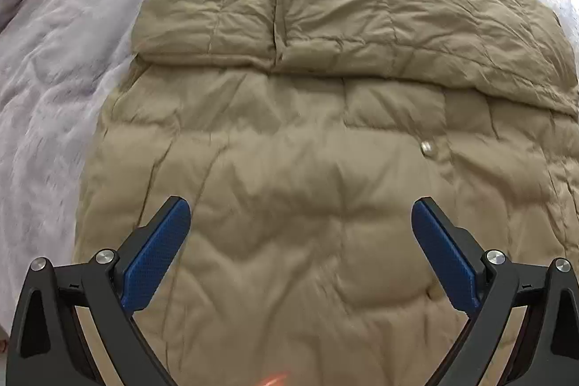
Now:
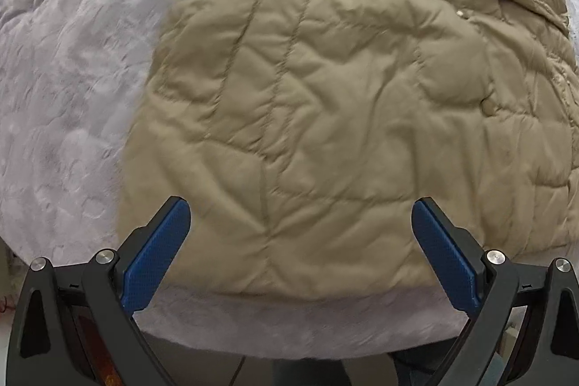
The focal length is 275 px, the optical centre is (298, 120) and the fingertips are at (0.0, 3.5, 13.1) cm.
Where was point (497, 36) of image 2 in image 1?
[477, 173]
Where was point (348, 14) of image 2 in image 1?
[249, 200]
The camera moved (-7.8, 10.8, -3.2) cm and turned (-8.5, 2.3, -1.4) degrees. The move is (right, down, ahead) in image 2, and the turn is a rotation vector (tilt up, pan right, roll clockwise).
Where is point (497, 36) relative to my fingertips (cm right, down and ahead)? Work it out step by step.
Same point in image 1: (477, 173)
Lens distortion: too large to triangulate
Estimated depth ≈ 22.8 cm
Right of the camera ≈ 21.4 cm
Down from the camera ≈ -9.0 cm
Offset = (right, down, depth) − fingertips = (21.4, -9.0, 22.8) − (0.0, 3.5, 13.1) = (21.4, -12.5, 9.7) cm
Between the fingers? no
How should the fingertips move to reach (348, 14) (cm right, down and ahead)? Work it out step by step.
Same point in image 1: (249, 200)
Lens distortion: small
Without the rotation = (249, 200) rotated by (8.5, -2.3, 1.4) degrees = (238, 156)
Shift in y = 156 − 14 = 142 px
Pixels from centre = 156 − 120 = 36 px
Depth = (focal length × move down − pixels from centre × move ahead) / shift = (275 × 10.8 − 36 × (-3.2)) / 142 = (2970 − (-115.2)) / 142 = 3085.2 / 142 = 21.7 cm
Right of the camera ≈ 4.2 cm
Down from the camera ≈ -8.9 cm
Offset = (right, down, depth) − fingertips = (4.2, -8.9, 21.7) − (0.0, 3.5, 13.1) = (4.2, -12.4, 8.6) cm
Between the fingers? no
